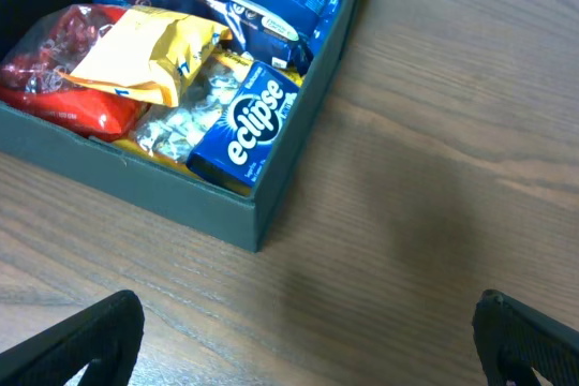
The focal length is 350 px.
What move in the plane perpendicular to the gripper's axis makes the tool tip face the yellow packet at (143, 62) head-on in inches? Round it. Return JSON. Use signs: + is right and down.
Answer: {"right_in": -3, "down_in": -2}
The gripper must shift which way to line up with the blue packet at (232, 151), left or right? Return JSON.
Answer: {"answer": "left"}
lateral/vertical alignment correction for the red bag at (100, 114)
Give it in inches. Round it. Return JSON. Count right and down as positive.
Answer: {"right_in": -4, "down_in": -1}
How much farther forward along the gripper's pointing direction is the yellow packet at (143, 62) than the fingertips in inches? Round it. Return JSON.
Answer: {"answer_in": 5}
